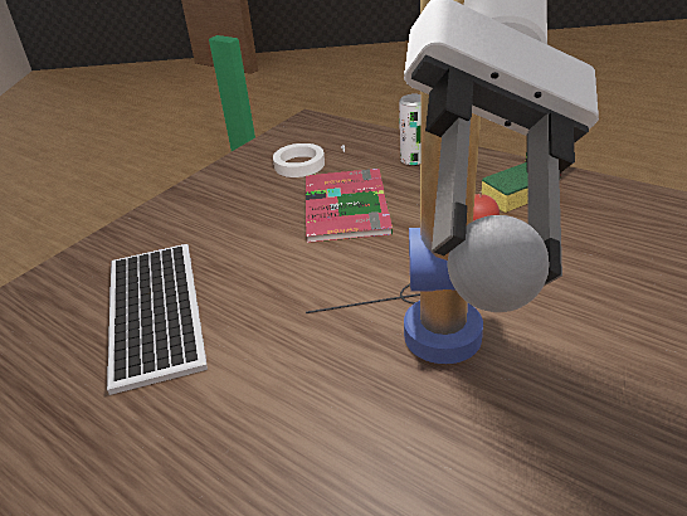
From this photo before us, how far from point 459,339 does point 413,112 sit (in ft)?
1.76

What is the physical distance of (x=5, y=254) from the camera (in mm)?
2448

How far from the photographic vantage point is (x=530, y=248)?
1.095 feet

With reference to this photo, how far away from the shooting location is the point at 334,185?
116.5cm

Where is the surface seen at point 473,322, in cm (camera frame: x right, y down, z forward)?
(17.0, 8.4, 80.3)

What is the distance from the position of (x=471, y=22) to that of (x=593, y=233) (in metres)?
0.69

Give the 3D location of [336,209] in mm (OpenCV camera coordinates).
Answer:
(-13, -87, 1094)

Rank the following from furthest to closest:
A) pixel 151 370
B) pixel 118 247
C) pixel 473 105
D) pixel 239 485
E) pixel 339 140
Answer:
pixel 339 140, pixel 118 247, pixel 151 370, pixel 239 485, pixel 473 105

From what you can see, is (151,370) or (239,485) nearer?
(239,485)

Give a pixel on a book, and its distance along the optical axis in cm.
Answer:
(346, 205), 110.2 cm

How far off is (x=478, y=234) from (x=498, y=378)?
47.5 cm

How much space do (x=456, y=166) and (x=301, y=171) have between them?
2.899ft

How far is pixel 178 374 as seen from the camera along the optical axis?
2.636ft

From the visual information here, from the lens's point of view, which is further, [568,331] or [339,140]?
[339,140]

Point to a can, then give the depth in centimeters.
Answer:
(410, 130), 118.2 centimeters

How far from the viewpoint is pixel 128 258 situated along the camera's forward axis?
3.322ft

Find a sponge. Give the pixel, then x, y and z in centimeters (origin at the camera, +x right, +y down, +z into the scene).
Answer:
[508, 188], at (28.5, -12.1, 105.7)

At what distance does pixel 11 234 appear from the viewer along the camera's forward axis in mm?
2571

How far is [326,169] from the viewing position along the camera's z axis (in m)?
1.25

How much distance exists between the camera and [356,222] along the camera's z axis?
105.6 cm

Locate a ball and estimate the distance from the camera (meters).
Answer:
[498,264], 0.331 meters
